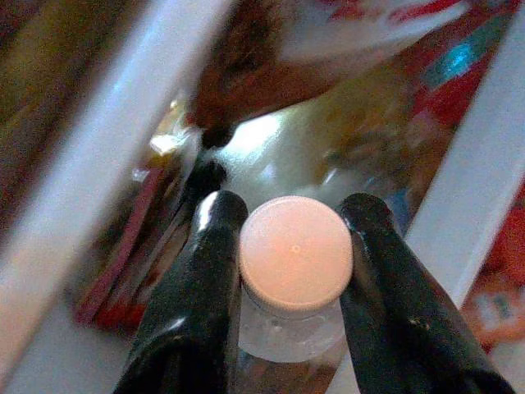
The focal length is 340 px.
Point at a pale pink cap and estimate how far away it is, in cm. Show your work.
Location: (296, 242)
Edges: (296, 196), (296, 315)
Size in the image = 315 − 196 = 119 px
Physical size ≈ 2.9 cm
Depth = focal length × physical size ÷ size in the image = 340 × 2.9 ÷ 119 = 8.3 cm
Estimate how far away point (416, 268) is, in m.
0.067
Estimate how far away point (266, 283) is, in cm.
7.6
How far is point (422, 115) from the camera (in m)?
0.293
